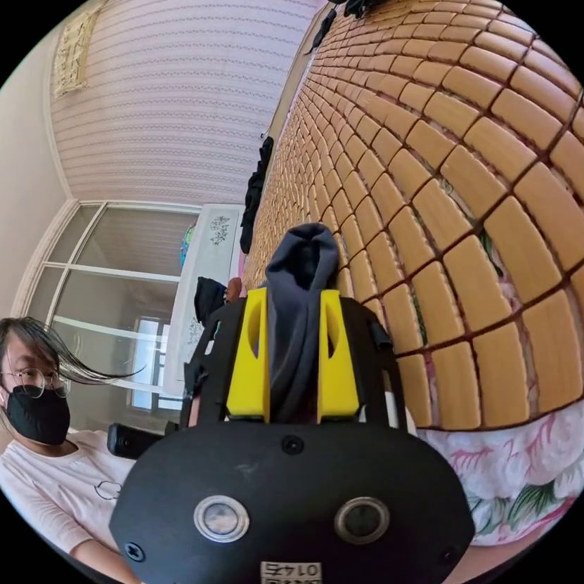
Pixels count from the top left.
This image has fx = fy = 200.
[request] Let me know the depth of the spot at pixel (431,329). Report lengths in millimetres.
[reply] Measured from the camera, the spot at pixel (431,329) is 85 mm away.
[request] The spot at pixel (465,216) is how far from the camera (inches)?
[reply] In this image, the depth of the spot at pixel (465,216) is roughly 2.7 in.
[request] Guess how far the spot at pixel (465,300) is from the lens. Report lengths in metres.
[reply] Along the camera's viewing axis, the spot at pixel (465,300) is 0.068 m out.
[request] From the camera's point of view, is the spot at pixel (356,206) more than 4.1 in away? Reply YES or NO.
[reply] YES
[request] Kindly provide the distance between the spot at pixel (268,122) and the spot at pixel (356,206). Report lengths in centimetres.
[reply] The distance of the spot at pixel (268,122) from the spot at pixel (356,206) is about 184.4 cm.
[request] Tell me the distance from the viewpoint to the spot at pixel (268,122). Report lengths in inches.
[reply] The spot at pixel (268,122) sits 52.4 in from the camera.
